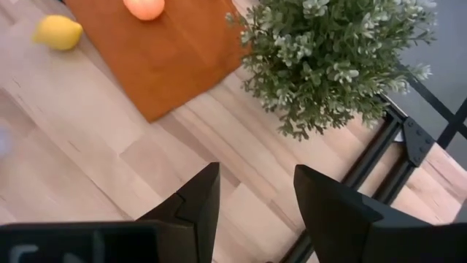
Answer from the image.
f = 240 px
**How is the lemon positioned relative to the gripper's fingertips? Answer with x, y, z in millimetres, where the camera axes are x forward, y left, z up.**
(205, 241, 154)

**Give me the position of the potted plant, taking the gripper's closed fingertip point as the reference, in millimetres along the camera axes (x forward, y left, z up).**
(103, -73, 98)

